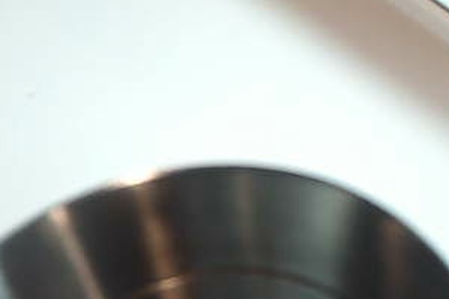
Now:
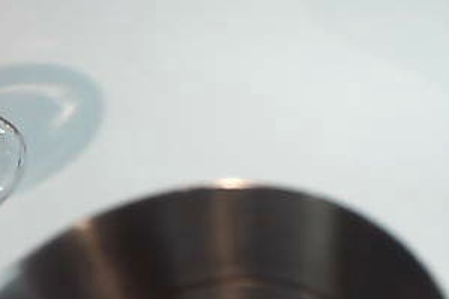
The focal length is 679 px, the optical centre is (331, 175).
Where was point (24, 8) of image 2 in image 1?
out of view
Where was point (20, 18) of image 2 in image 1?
out of view
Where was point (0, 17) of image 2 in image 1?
out of view
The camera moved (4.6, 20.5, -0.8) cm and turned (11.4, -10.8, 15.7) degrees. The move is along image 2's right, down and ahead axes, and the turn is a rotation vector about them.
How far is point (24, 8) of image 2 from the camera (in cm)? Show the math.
In image 1: out of view, so can't triangulate
Depth by eye ≈ 33.4 cm
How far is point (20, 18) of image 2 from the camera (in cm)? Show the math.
In image 1: out of view, so can't triangulate
Depth by eye ≈ 32.7 cm
